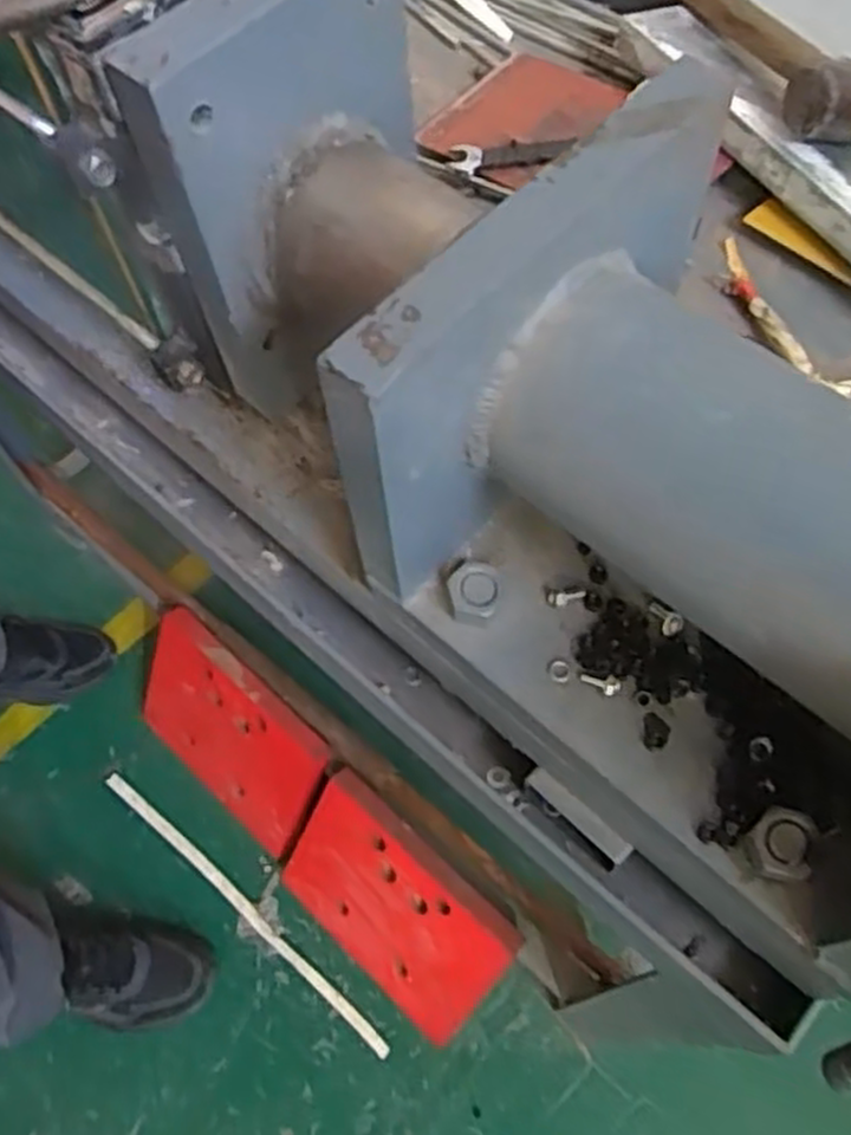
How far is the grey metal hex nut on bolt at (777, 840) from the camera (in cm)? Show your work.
Edges: (781, 807), (781, 882)
Real size ≈ 3.0 cm
Size in pixels = 882 − 807 = 75 px
Focal length ≈ 910 px
Depth = focal length × real size ÷ size in pixels = 910 × 3.0 ÷ 75 = 36.4 cm
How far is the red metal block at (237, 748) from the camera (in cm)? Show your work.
Edges: (152, 654), (307, 809)
Real size ≈ 27.3 cm
Size in pixels = √((307 − 152)² + (809 − 654)²) = 219 px
Depth = focal length × real size ÷ size in pixels = 910 × 27.3 ÷ 219 = 113.4 cm
